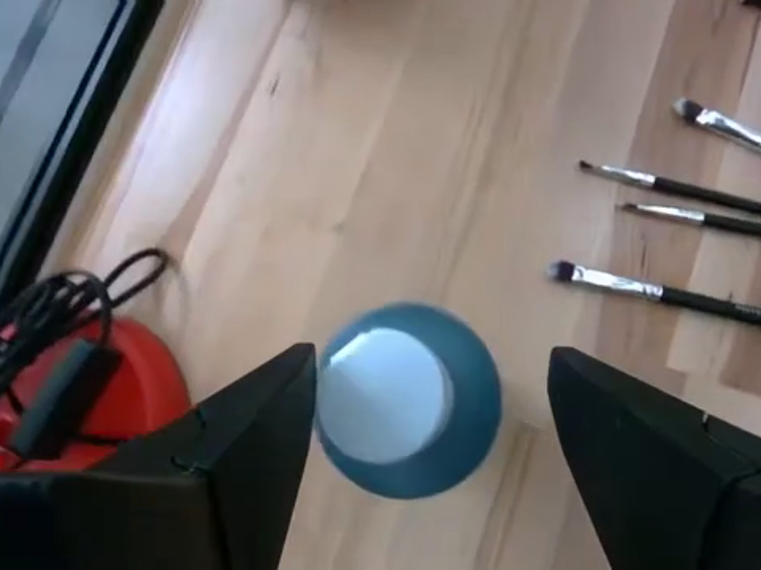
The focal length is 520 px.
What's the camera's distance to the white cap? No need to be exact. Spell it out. eleven centimetres
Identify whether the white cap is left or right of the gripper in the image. left
